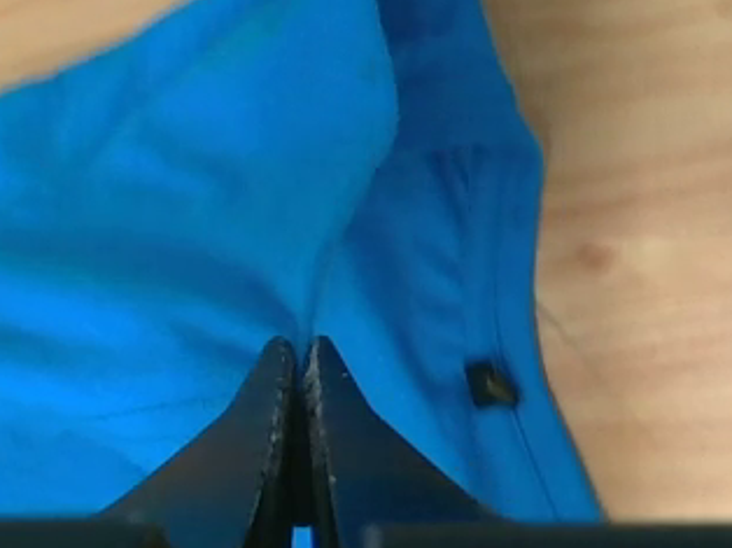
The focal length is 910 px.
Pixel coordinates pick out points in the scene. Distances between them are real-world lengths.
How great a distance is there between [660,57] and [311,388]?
19.9 cm

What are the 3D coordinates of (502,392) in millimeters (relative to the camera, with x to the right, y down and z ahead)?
(43, 38, 296)

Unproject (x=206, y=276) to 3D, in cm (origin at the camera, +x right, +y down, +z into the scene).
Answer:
(-5.4, 0.1, 30.1)

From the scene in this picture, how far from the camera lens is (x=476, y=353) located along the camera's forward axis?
29.8 cm

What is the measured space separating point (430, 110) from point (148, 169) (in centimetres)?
9.9

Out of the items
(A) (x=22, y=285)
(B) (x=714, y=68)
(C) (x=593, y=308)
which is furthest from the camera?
(A) (x=22, y=285)

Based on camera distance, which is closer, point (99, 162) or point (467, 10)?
point (467, 10)

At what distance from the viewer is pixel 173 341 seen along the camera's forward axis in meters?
0.302

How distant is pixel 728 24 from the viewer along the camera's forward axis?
268mm

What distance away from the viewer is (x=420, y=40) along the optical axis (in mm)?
281

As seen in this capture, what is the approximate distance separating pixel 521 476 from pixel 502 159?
0.340 ft

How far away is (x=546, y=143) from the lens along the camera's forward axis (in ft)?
0.945

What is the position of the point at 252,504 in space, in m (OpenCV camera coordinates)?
(-0.010, 0.021, 0.081)

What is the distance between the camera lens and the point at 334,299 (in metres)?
0.299

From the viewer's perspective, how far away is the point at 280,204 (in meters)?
0.285

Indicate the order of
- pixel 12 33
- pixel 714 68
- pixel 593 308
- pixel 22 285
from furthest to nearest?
pixel 12 33
pixel 22 285
pixel 593 308
pixel 714 68

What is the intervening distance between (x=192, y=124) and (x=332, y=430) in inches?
8.35

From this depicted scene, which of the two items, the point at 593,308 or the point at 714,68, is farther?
the point at 593,308

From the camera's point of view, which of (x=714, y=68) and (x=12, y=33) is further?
(x=12, y=33)

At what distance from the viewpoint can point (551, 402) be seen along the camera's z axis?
29.7cm

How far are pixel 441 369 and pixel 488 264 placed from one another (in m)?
0.038

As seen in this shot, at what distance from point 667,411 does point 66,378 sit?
0.201m

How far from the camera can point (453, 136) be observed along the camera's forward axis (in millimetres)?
284
